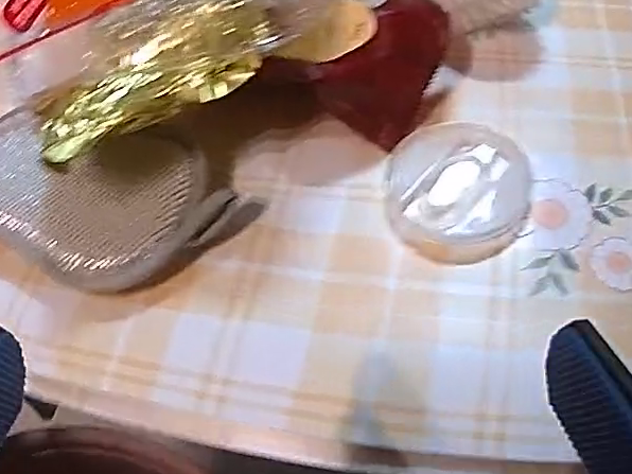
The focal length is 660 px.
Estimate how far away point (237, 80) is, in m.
0.27
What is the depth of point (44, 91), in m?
0.39
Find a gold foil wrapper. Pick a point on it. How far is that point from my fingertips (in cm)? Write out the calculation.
Where the fingertips would meet: pixel (293, 329), depth ≈ 12.9 cm
Gold foil wrapper: pixel (200, 51), depth ≈ 27.6 cm
Forward = object depth - fingertip depth = 27.6 - 12.9 = 14.7 cm
Right of the fingertips ≈ -3.8 cm
Down from the fingertips ≈ -7.8 cm
Total distance = √(forward² + right² + down²) = √(14.7² + (-3.8)² + (-7.8)²) = 17.1 cm
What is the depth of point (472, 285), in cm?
25.1
